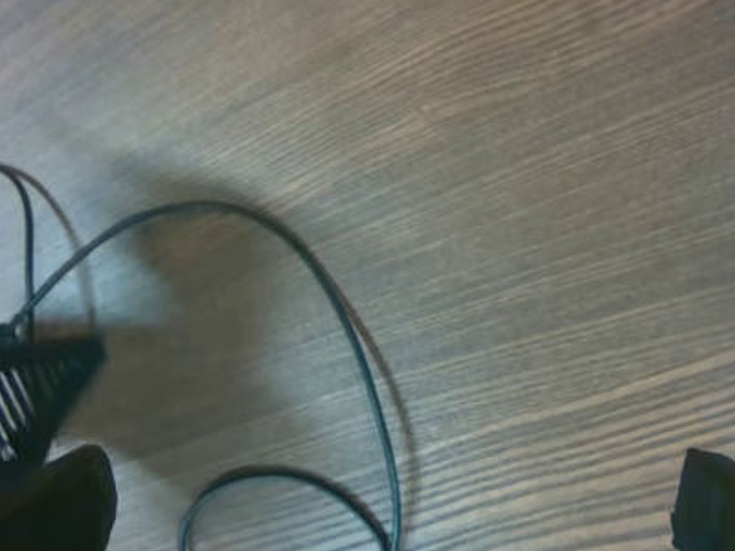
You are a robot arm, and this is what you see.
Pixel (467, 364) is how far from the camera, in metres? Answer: 0.241 m
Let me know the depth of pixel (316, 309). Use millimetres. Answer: 264 mm
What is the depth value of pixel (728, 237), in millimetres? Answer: 205 mm
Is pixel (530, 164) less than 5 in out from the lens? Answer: no
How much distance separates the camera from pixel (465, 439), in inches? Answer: 9.6 in
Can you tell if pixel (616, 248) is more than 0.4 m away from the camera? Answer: no
